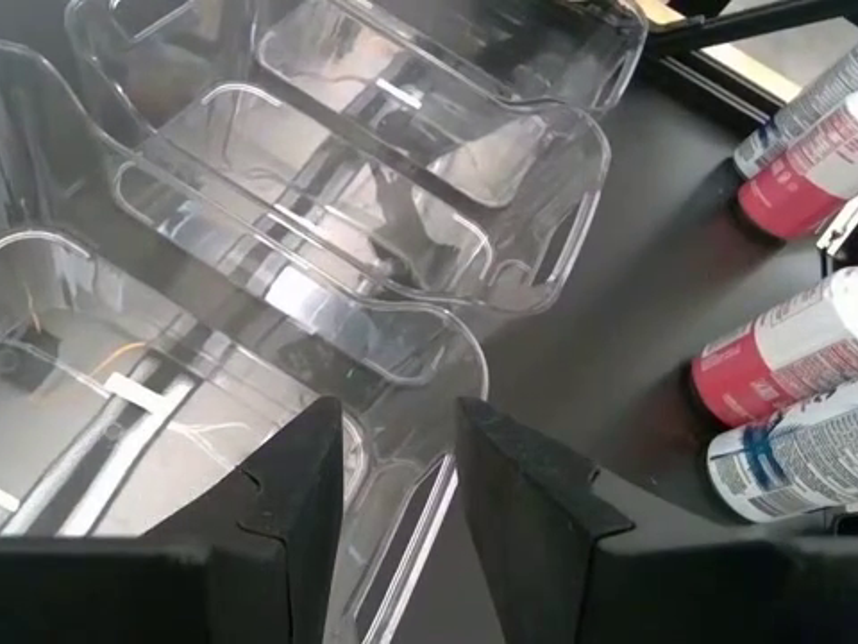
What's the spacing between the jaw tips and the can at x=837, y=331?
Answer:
0.380 meters.
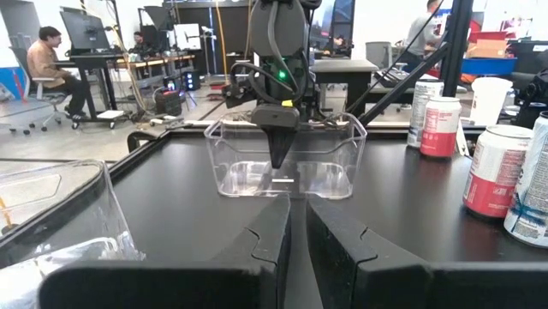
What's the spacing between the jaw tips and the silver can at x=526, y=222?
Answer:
0.413 meters.
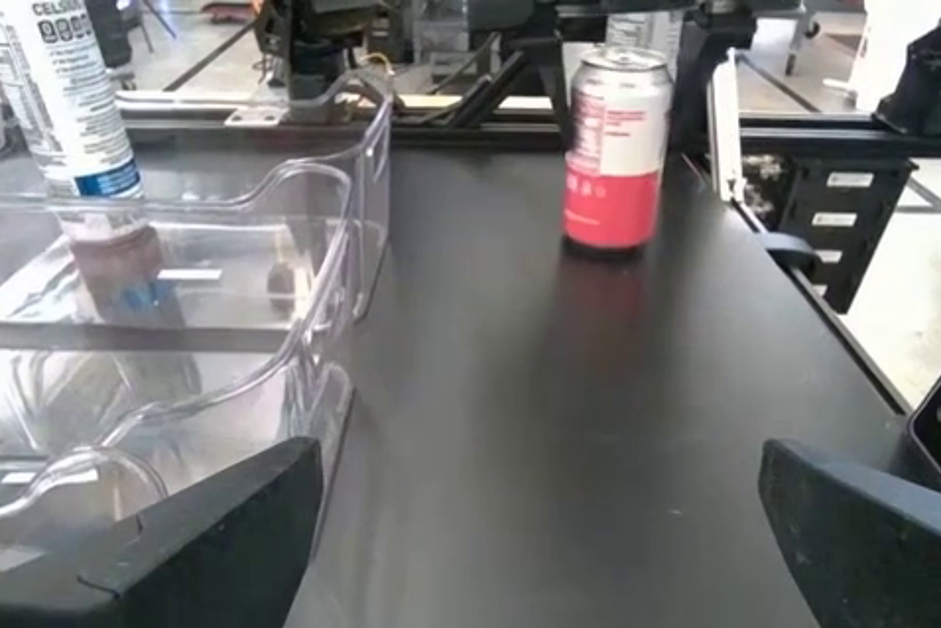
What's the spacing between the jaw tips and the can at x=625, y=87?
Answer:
0.346 meters.
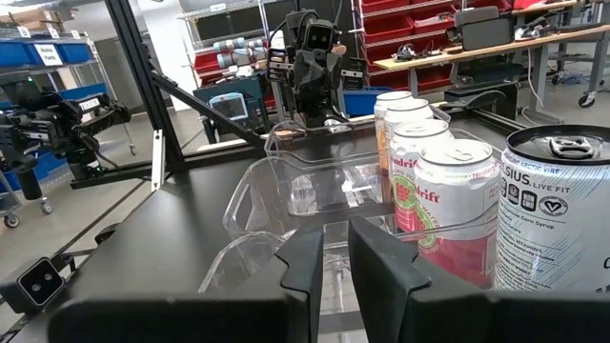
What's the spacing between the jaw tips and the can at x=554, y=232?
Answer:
0.121 meters.
